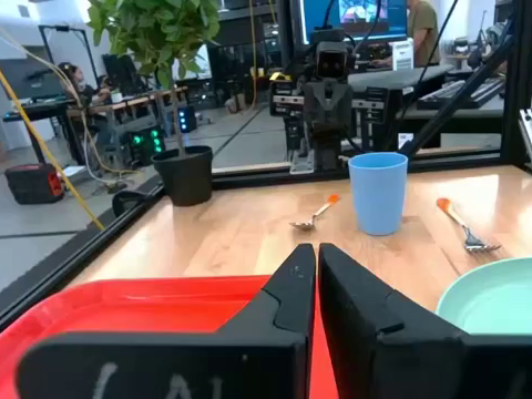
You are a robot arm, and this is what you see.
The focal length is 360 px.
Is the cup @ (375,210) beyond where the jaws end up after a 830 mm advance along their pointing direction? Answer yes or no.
no
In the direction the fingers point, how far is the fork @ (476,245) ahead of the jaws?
300 mm in the pointing direction.
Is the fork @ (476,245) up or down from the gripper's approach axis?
Move the gripper down.
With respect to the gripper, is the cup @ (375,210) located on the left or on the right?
Right, that's it.
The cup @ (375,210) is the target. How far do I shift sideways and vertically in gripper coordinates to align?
Go 116 mm right and 120 mm down.
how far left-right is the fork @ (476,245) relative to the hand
229 mm right, roughly.
